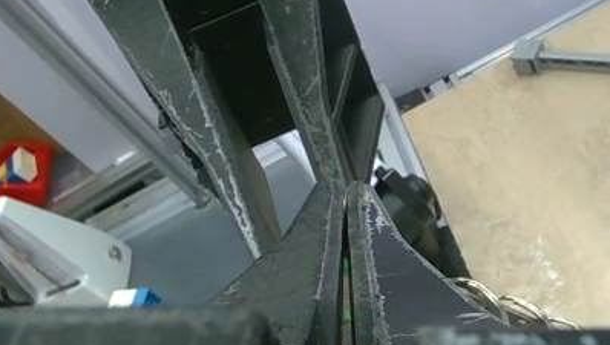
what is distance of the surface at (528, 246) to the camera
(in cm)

The depth is 66.5cm.

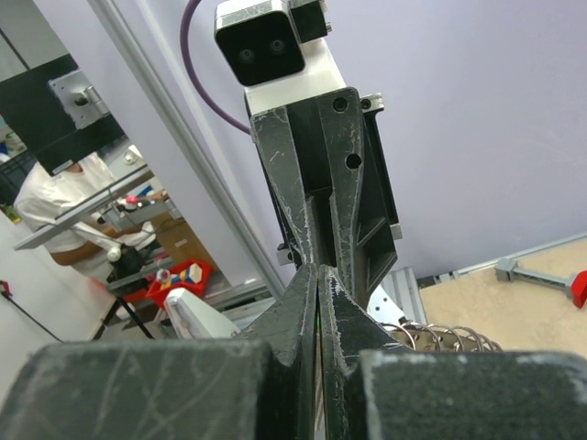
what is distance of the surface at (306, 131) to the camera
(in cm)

The depth is 22.5cm.

